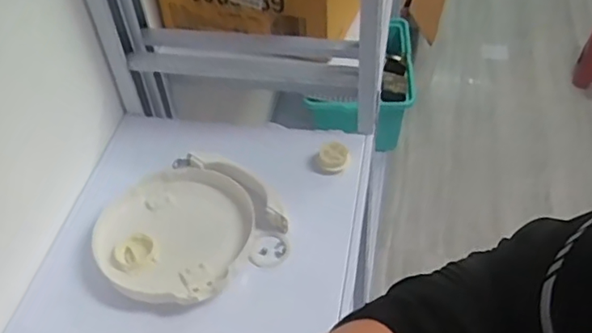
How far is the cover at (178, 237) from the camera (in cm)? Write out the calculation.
Edges: (102, 272), (270, 188)
True size ~ 25.2 cm
Apparent size = sqrt((270 - 102)**2 + (272 - 188)**2) = 188 px
Focal length ~ 590 px
Distance = focal length * true size / apparent size = 590 * 25.2 / 188 = 79.1 cm
